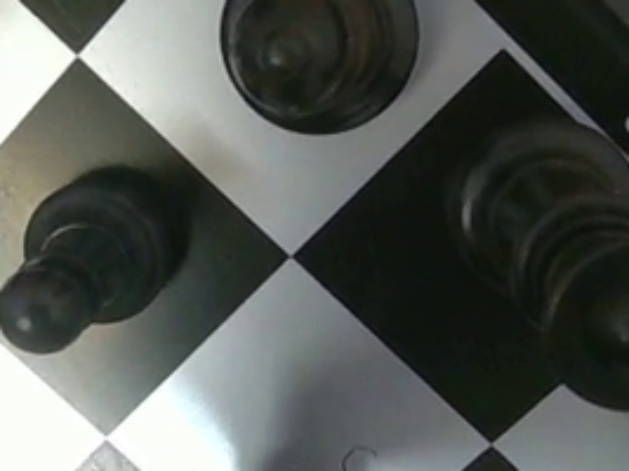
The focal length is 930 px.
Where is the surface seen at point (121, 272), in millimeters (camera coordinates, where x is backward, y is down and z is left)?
(-93, 4, 20)

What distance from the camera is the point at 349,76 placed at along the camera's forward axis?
2.69 inches

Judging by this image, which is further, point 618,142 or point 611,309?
point 618,142

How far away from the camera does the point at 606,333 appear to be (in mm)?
61

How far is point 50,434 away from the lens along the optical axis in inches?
4.27

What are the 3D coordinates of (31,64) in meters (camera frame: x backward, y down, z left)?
(-0.097, -0.018, 0.030)

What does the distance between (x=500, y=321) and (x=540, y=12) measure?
33 millimetres

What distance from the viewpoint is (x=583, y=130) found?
0.297ft

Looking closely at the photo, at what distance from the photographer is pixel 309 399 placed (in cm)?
10.6

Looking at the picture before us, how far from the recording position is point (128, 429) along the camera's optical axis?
0.354ft

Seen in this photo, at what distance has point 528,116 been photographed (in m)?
0.096

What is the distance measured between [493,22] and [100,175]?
4.5cm

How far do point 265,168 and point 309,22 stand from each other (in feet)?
0.123

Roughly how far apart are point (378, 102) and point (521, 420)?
0.041m

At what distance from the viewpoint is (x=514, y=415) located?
0.344 ft

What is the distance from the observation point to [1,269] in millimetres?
103

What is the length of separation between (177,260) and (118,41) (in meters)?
0.025

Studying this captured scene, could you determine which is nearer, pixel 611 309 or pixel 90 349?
pixel 611 309

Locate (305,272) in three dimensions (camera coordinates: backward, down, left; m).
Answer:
(-0.102, 0.004, 0.001)
